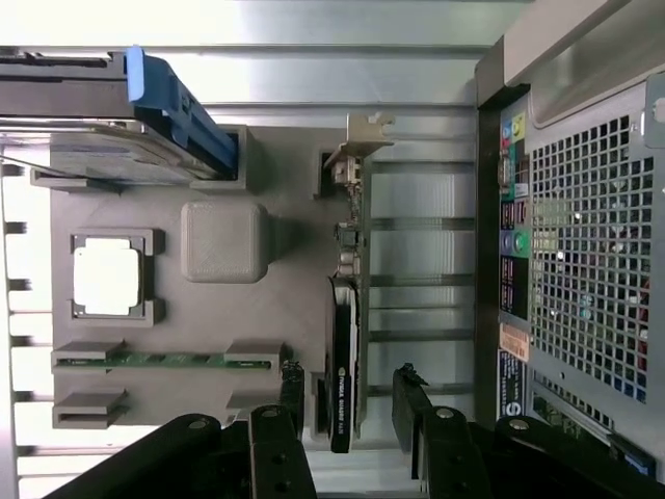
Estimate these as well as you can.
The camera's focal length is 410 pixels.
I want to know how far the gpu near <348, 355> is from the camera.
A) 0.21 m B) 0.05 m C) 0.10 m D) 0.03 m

A

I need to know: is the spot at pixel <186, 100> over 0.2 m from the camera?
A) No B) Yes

A

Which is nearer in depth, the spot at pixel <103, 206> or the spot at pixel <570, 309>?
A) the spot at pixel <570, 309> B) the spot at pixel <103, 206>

A

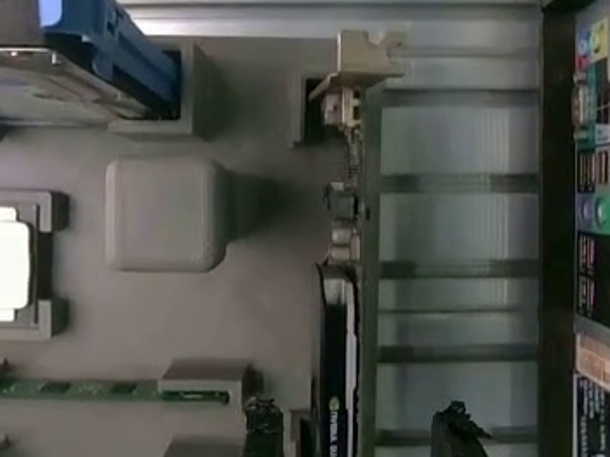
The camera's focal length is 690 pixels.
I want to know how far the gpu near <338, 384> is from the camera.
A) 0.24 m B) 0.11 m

A

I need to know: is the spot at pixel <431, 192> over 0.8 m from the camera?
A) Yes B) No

B

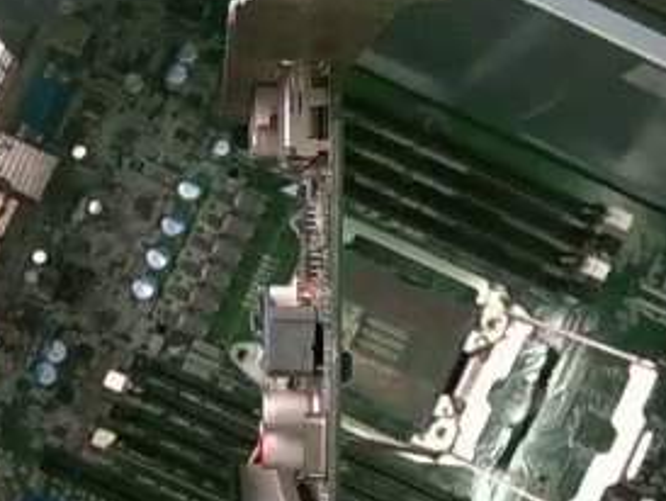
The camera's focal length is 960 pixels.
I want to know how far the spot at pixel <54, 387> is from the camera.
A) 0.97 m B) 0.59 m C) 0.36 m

C

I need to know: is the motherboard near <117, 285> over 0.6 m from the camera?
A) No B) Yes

A

